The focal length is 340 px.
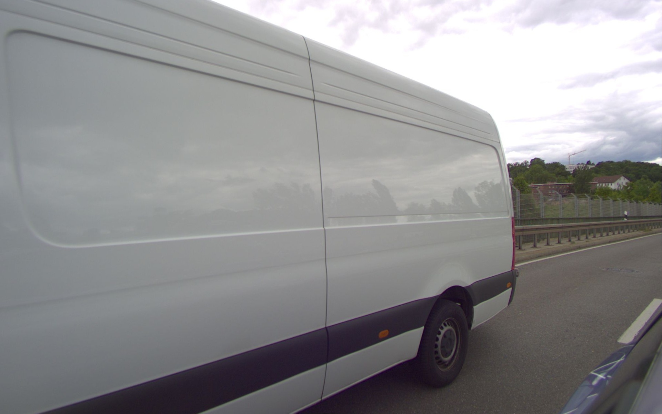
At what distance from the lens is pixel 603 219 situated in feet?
57.8

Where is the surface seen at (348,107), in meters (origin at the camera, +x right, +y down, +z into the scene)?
(0.15, -0.63, 2.34)

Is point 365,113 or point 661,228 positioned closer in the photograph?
point 365,113

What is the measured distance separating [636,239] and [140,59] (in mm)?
23514

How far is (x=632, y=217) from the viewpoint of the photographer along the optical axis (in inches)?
980

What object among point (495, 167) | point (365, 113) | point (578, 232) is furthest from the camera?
point (578, 232)

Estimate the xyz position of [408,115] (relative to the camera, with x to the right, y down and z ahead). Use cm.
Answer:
(67, -69, 277)

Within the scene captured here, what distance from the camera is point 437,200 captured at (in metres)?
2.91

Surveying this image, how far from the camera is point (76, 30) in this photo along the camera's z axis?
1368 mm

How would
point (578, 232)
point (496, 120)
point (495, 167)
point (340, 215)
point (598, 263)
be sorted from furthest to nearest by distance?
1. point (578, 232)
2. point (598, 263)
3. point (496, 120)
4. point (495, 167)
5. point (340, 215)

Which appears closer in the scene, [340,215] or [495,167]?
[340,215]

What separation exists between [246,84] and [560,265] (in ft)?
33.4

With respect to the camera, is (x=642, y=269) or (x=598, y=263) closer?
(x=642, y=269)

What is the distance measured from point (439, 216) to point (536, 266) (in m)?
7.57

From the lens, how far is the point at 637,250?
12418 mm

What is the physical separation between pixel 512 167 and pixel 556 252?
9952 mm

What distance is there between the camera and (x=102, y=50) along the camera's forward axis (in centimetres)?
143

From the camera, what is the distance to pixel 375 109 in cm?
252

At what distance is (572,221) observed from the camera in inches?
671

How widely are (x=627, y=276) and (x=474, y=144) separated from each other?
6978 mm

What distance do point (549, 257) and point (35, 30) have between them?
40.8 ft

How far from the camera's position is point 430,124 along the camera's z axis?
2947 mm

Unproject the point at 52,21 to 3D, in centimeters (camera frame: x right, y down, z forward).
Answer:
(-105, -67, 131)
